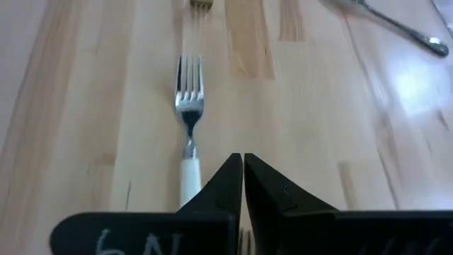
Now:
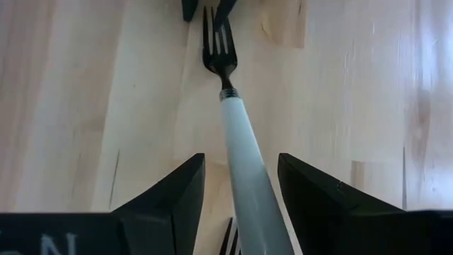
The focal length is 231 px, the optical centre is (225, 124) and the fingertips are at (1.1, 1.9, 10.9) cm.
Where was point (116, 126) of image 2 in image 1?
[126, 158]
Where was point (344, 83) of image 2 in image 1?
[314, 102]
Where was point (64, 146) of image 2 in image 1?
[79, 181]
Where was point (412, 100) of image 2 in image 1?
[372, 112]
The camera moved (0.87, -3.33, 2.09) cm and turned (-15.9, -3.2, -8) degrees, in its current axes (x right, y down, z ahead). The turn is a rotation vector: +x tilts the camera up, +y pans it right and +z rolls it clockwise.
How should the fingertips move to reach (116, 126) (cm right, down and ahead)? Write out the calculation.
In image 1: (126, 158)
Lens distortion: small
Without the rotation = (126, 158) rotated by (15.9, 3.2, 8) degrees = (141, 81)
Parallax in y = 81 - 126 = -45 px
Pixels from centre = 81 - 124 = -43 px
Depth = (focal length · move down - pixels from centre · move ahead) / parallax = (231 · (-3.33) - (-43) · 2.09) / (-45) = (-769.23 - (-89.87)) / (-45) = -679.36 / (-45) = 15.1 cm
Right of the camera = (x - centre x) · depth / focal length = (116 - 225) · 15.1 / 231 = -7.1 cm
Down from the camera = (y - centre y) · depth / focal length = (126 - 124) · 15.1 / 231 = 0.1 cm
Offset = (right, down, depth) - fingertips = (-7.1, 0.1, 15.1) - (1.1, 1.9, 10.9) = (-8.2, -1.8, 4.2) cm
Between the fingers? no
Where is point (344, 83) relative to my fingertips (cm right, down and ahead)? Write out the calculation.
In image 1: (314, 102)
Lens distortion: small
Without the rotation = (314, 102) rotated by (15.9, 3.2, 8) degrees = (342, 48)
Parallax in y = 48 - 83 = -35 px
Pixels from centre = 48 - 124 = -76 px
Depth = (focal length · move down - pixels from centre · move ahead) / parallax = (231 · (-3.33) - (-76) · 2.09) / (-35) = (-769.23 - (-158.84)) / (-35) = -610.39 / (-35) = 17.4 cm
Right of the camera = (x - centre x) · depth / focal length = (344 - 225) · 17.4 / 231 = 9.0 cm
Down from the camera = (y - centre y) · depth / focal length = (83 - 124) · 17.4 / 231 = -3.1 cm
Offset = (right, down, depth) - fingertips = (9.0, -3.1, 17.4) - (1.1, 1.9, 10.9) = (7.9, -5.0, 6.5) cm
Between the fingers? no
